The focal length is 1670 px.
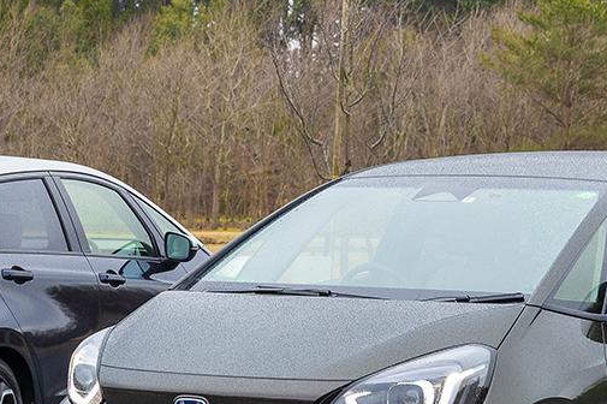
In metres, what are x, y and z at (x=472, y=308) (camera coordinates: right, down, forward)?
(0.56, 0.35, 5.56)

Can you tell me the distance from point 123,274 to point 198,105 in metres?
52.9

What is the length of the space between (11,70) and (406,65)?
21216 millimetres

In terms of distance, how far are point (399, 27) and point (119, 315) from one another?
28692 millimetres

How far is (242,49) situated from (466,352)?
5557cm

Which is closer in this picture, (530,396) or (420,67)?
(530,396)

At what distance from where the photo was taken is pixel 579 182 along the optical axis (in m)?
6.35

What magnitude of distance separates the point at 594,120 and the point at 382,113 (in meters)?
18.9

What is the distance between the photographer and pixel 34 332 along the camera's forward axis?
8609 mm

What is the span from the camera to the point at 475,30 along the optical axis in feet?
215

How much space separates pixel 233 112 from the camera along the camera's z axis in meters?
60.1

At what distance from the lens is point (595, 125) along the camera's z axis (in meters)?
60.0

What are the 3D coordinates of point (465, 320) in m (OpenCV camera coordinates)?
(0.53, 0.39, 5.46)

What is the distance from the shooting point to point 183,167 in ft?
208

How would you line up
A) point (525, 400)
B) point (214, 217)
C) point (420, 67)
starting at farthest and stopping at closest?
point (214, 217) > point (420, 67) > point (525, 400)

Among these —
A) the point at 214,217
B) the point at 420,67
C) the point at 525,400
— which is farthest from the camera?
the point at 214,217

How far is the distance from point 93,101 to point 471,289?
6187 cm

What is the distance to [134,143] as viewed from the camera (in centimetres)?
6539

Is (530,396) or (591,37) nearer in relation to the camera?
(530,396)

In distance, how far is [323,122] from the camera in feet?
151

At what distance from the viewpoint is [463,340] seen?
17.6 feet

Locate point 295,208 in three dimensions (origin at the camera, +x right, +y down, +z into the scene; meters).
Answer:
(-0.03, 0.03, 6.82)
